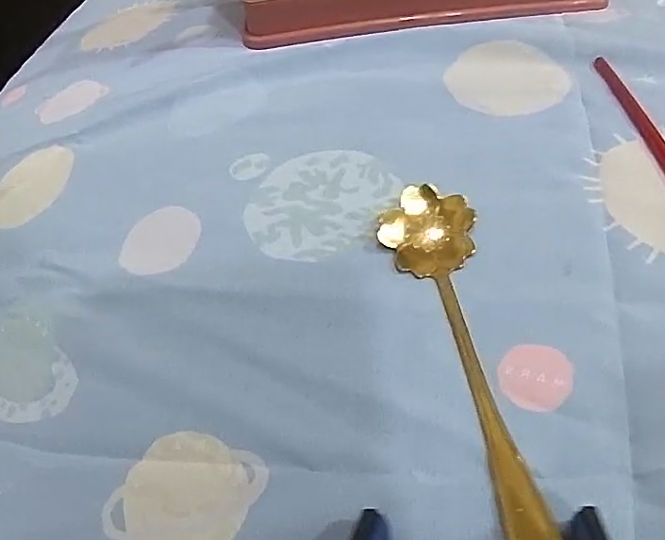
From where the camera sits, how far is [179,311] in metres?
0.171

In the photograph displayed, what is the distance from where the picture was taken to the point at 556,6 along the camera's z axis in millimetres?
254

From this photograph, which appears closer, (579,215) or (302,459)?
(302,459)

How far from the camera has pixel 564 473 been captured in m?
0.120

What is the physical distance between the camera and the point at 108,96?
0.867ft

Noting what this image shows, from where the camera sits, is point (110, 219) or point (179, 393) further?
point (110, 219)

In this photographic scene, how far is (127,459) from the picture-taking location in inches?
5.67

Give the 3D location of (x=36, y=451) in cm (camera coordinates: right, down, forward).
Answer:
(-9.1, 4.8, 15.1)

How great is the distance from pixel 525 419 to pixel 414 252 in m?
0.058

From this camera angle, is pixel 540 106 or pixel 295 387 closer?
pixel 295 387

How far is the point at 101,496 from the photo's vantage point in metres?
0.139

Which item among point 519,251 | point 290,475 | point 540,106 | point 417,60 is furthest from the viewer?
point 417,60

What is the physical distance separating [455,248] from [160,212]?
0.104 meters

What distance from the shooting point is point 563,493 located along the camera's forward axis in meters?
0.118

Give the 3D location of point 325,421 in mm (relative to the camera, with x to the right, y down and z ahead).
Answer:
(-2, 37, 141)

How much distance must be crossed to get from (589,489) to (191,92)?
8.76 inches

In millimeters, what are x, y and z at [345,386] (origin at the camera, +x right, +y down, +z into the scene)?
(3, 29, 146)

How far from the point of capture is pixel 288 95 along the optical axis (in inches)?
9.13

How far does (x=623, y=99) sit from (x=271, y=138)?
13.5cm

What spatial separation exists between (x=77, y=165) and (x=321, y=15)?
0.126 meters

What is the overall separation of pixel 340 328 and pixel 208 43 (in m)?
0.192

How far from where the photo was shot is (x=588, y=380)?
134 mm

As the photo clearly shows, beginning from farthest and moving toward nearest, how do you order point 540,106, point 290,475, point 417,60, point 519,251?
point 417,60 > point 540,106 > point 519,251 > point 290,475
